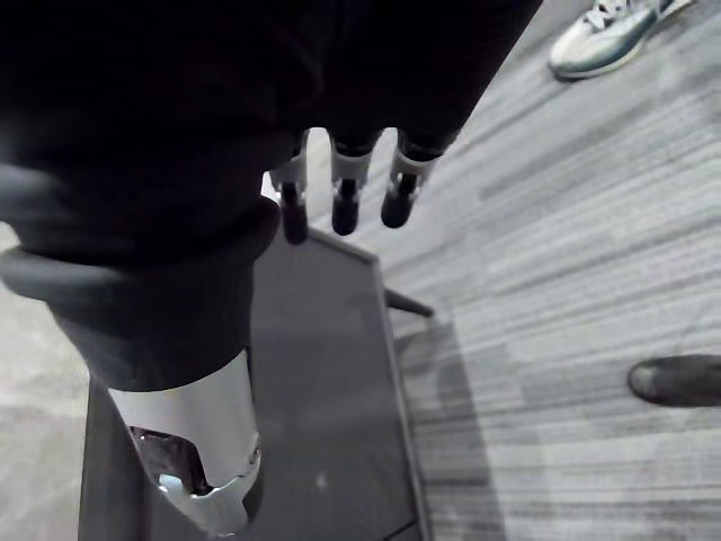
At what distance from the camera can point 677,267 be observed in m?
0.477

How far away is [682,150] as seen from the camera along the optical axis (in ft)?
1.614

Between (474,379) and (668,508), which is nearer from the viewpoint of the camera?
(668,508)

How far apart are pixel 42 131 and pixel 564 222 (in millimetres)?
678

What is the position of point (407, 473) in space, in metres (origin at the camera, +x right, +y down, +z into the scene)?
(0.074, 0.259, 0.458)

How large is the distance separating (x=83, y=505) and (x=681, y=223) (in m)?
0.742

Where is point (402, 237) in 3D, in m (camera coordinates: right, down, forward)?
(0.118, -0.108, 0.789)

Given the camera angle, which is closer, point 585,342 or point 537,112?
point 585,342

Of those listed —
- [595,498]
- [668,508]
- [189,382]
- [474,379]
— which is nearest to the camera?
[189,382]

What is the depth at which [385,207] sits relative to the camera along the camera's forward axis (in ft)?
0.486

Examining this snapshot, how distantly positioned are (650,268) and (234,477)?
0.630 m

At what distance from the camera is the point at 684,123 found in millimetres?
494

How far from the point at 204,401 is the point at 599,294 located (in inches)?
24.61

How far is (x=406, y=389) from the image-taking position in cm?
71.8

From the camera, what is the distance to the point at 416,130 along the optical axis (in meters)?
0.074

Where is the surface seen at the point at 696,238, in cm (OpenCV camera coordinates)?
(48.5, -6.3, 46.8)

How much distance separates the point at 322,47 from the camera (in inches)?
1.73

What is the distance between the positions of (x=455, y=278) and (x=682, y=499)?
0.453m

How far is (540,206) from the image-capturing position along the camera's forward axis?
1.991 ft

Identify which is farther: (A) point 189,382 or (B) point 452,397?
(B) point 452,397

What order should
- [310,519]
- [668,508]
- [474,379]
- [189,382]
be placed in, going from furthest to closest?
[474,379] → [668,508] → [310,519] → [189,382]

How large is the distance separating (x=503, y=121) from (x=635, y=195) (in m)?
0.284

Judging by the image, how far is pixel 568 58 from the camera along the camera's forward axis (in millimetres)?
578
